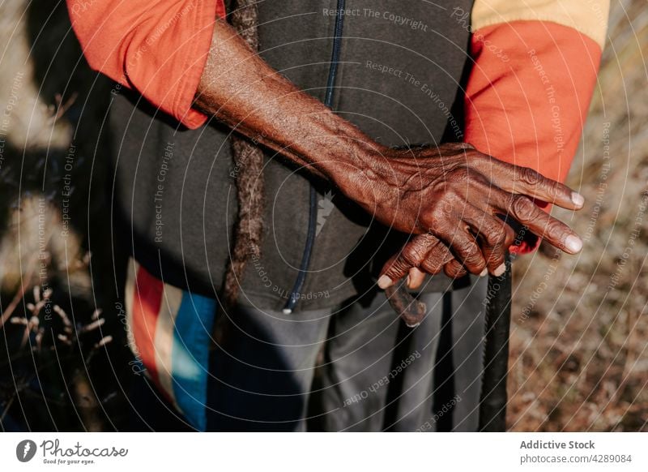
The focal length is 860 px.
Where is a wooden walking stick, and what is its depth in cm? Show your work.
Position in the image: (496, 352)
Edges: (492, 431), (506, 256)
Apparent size = sqrt((506 - 492)**2 + (431 - 256)**2) = 176 px
Actual size ~ 14.5 cm
Distance from the camera = focal length * actual size / apparent size = 860 * 14.5 / 176 = 70.9 cm
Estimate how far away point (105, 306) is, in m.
0.988
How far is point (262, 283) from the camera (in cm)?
67.6
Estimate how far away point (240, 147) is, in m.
0.628
